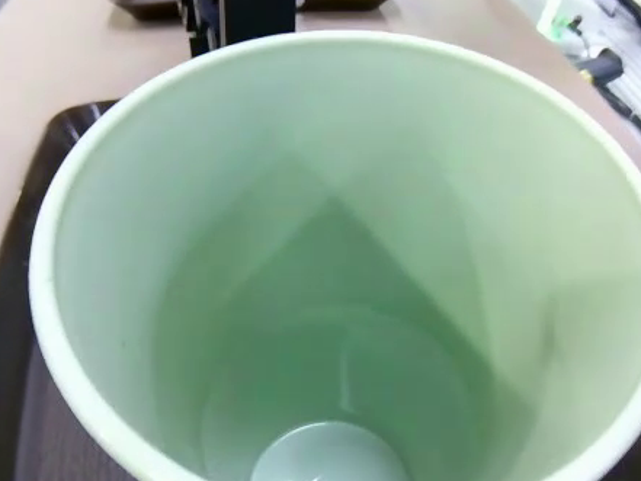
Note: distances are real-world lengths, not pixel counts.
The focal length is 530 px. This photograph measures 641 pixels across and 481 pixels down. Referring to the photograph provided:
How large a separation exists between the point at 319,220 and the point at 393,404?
0.072 metres

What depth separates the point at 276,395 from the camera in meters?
0.170

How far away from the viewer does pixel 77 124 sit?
0.306 metres

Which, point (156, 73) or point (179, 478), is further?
point (156, 73)

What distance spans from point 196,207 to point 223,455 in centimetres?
8.4

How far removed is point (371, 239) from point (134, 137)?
2.70 inches

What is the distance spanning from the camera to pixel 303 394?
0.572 feet

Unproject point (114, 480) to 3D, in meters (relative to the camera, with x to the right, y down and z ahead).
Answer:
(-0.082, 0.096, 0.185)

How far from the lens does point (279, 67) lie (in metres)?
0.112

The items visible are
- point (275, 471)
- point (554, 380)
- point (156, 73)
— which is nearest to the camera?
point (554, 380)

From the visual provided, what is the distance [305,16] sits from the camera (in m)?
0.465

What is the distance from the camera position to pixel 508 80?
0.104 m

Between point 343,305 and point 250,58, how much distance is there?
0.256ft

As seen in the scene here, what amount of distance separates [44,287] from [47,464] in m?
0.162

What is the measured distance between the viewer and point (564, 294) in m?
0.102

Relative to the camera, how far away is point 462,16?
1.658 ft

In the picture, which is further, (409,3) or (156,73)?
(409,3)

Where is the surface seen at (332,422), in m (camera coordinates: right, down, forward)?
(0.005, 0.065, 0.183)

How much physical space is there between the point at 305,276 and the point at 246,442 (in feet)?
0.208

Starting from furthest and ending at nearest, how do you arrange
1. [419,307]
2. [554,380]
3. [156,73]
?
[156,73] → [419,307] → [554,380]

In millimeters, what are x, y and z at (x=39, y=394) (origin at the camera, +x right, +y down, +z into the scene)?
(-125, 68, 206)

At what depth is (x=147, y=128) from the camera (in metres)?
0.099

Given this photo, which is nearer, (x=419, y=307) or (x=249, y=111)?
(x=249, y=111)
